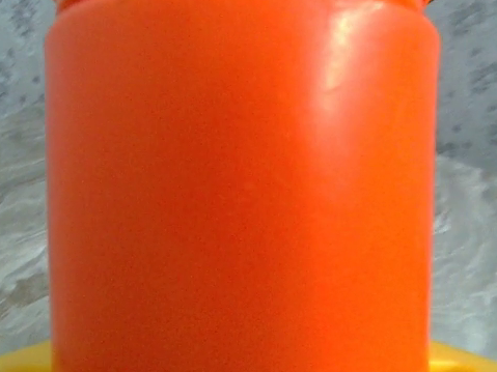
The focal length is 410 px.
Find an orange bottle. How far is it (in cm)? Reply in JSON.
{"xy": [242, 87], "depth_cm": 4.3}
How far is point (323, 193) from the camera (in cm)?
4.6
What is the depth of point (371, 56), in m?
0.05
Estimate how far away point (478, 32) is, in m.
0.54
